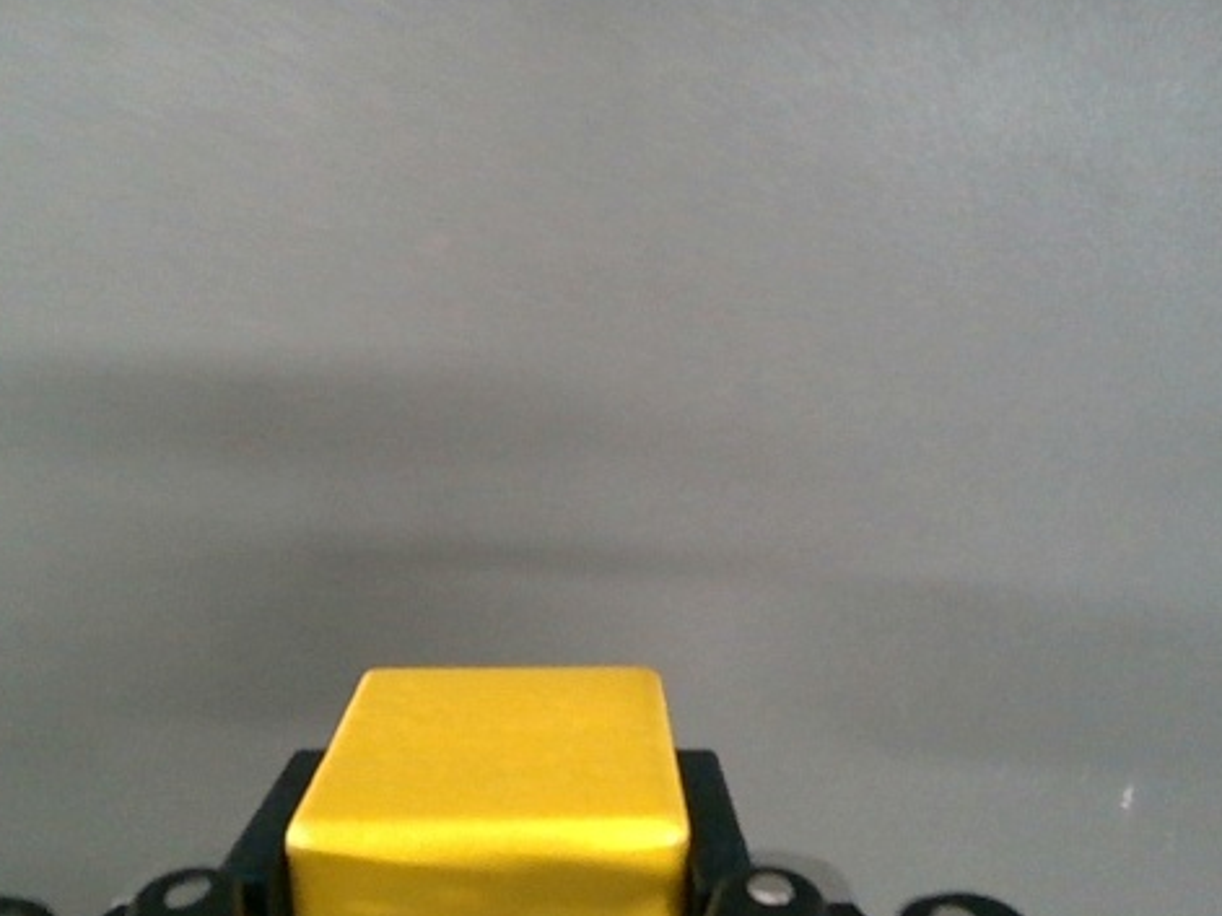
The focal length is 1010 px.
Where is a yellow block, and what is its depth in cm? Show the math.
Position in the image: (486, 834)
Opposite edges: (291, 873), (683, 873)
Span in pixels = 683 - 291 = 392 px
Actual span ≈ 4.6 cm
Depth = focal length × actual span / span in pixels = 1010 × 4.6 / 392 = 11.9 cm
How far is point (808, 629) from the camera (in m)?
0.32
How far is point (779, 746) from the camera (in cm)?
33.2
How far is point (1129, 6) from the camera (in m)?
0.27
